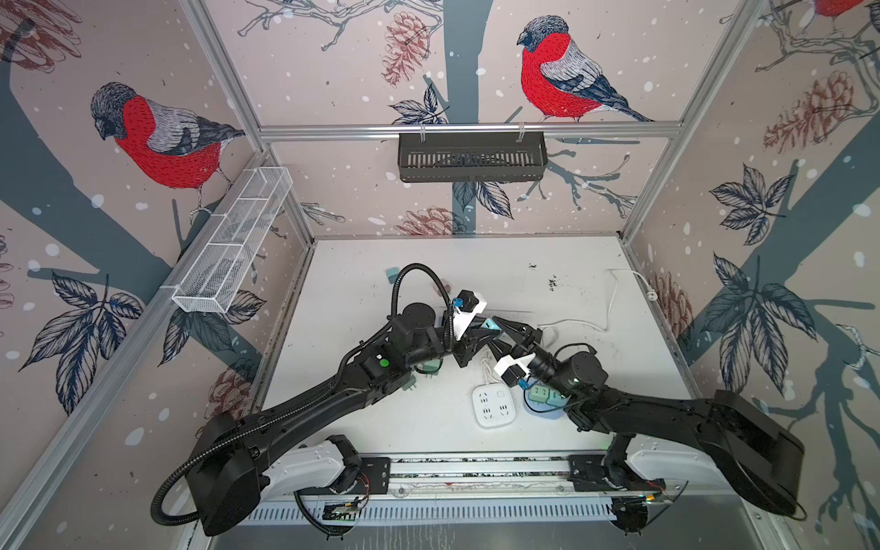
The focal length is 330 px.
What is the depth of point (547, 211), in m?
1.208
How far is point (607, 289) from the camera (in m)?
1.085
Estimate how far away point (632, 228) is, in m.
1.216
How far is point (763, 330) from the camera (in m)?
0.703
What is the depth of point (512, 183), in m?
1.118
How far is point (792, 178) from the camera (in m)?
0.627
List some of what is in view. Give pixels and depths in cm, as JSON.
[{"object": "black wire basket", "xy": [424, 157], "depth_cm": 95.5}]
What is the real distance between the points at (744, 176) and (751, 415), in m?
0.545
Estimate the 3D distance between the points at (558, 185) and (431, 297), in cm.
56.4
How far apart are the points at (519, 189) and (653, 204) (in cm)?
45.0
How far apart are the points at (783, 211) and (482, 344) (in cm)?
64.0
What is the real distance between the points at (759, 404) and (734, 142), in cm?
58.8
